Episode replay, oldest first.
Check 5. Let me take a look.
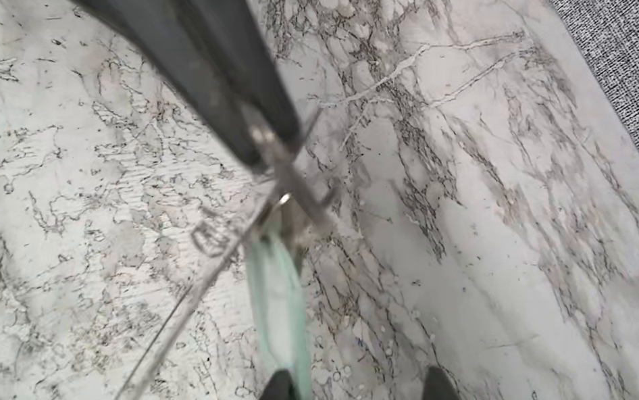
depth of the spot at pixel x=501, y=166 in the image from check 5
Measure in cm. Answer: 41.9 cm or so.
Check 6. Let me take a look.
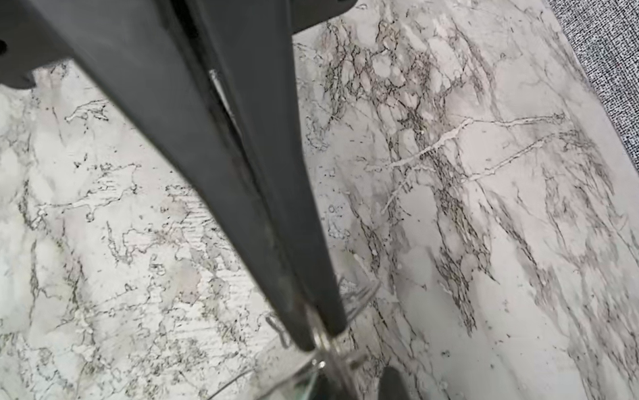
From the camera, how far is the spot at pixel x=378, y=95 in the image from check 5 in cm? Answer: I'd say 40.5 cm.
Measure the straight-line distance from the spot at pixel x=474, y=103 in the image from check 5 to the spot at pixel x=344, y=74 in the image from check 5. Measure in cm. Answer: approx 14.2 cm
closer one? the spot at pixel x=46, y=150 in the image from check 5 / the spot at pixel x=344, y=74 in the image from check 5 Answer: The spot at pixel x=46, y=150 in the image from check 5, by the look of it.
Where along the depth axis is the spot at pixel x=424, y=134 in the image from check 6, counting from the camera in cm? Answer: It's about 44.7 cm away.
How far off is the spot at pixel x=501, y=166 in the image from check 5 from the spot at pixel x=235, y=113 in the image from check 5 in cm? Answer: The distance is about 40.3 cm.
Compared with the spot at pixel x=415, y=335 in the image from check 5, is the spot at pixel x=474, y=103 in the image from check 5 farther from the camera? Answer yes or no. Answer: Yes
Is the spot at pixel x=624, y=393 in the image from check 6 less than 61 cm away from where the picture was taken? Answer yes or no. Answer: Yes
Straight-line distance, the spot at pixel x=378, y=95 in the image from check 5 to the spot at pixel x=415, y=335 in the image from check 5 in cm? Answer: About 19.4 cm, straight-line.
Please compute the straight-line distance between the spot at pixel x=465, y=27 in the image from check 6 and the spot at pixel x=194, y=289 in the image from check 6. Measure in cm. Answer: Roughly 43.6 cm in a straight line.
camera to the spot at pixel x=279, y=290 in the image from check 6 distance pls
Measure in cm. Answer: 8.5 cm, roughly.
